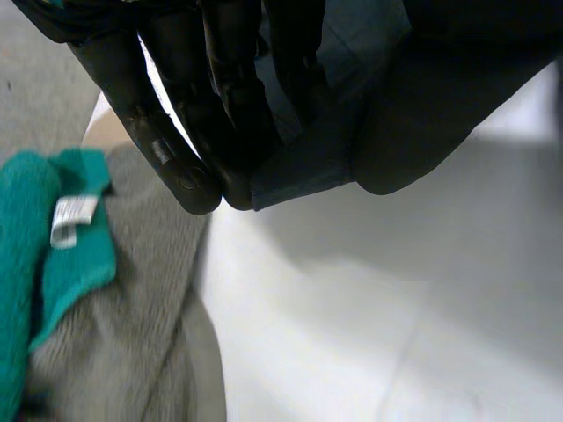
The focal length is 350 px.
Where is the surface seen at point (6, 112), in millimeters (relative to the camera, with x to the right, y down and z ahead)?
(-364, -135, 452)

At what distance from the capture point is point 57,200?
0.821 feet

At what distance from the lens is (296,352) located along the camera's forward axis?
0.562ft

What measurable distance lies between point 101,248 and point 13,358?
0.075 m

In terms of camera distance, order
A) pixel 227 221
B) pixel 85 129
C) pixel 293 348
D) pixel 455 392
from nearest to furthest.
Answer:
pixel 455 392, pixel 293 348, pixel 227 221, pixel 85 129

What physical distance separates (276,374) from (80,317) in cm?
12.1

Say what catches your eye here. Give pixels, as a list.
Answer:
- dark cloth [304, 167]

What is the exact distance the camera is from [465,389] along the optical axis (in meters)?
0.126

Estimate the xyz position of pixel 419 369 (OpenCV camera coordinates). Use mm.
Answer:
(54, 62, 136)

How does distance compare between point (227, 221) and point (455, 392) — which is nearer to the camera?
point (455, 392)

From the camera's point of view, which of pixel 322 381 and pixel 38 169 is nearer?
pixel 322 381

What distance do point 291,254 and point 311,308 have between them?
31 mm

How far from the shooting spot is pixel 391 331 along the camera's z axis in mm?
145

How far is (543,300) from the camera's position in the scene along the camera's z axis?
0.120 m

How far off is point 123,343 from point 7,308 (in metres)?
0.068

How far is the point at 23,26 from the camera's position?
43.8cm

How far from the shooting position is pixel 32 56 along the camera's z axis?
452 millimetres

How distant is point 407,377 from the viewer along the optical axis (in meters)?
0.138
